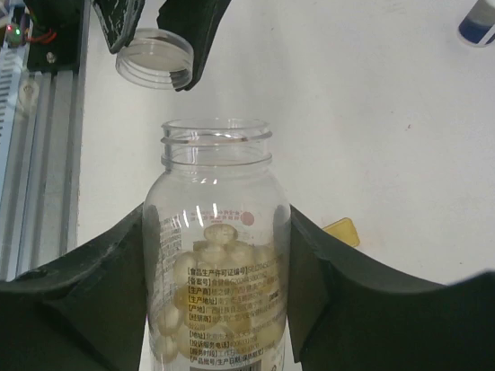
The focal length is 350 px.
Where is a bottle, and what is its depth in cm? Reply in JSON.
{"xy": [217, 222], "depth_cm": 10.0}
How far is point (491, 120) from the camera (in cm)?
44.4
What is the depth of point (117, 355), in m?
0.09
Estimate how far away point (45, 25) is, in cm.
49.8
